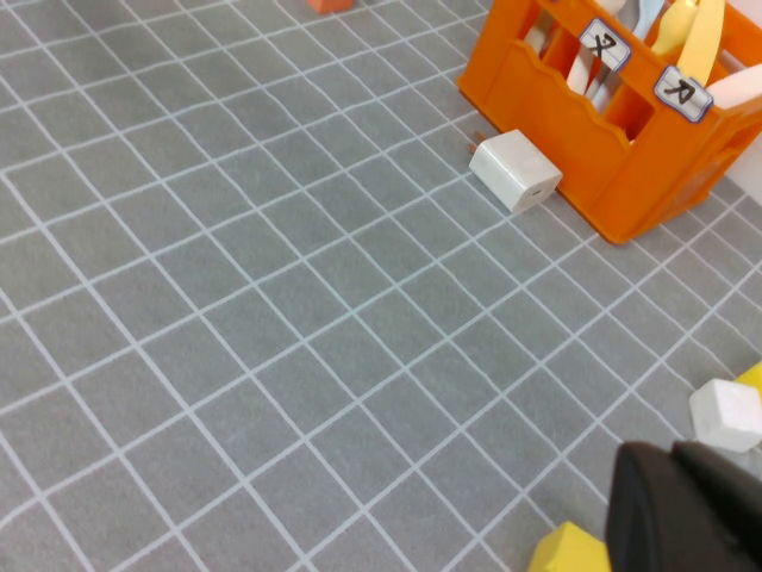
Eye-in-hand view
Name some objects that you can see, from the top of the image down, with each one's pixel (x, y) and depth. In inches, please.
- yellow spoon: [676, 23], 19.6 in
- white plastic utensil: [537, 36], 21.1 in
- white plastic utensil: [579, 75], 20.4 in
- white plastic utensil: [605, 75], 19.8 in
- white plastic utensil: [742, 86], 18.6 in
- orange utensil holder: [629, 168], 19.7 in
- white cube: [516, 171], 20.3 in
- yellow block: [753, 377], 18.2 in
- white cube: [726, 414], 17.3 in

